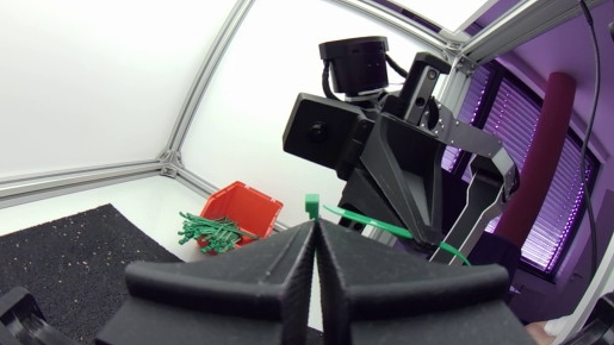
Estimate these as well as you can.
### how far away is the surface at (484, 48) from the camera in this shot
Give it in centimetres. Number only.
56.4

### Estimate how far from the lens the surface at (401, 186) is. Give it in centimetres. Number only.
12.1

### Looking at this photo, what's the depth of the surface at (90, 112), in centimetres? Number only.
44.0

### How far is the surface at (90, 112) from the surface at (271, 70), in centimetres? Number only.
53.8

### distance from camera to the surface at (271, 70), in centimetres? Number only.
78.7

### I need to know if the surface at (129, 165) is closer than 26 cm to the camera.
no

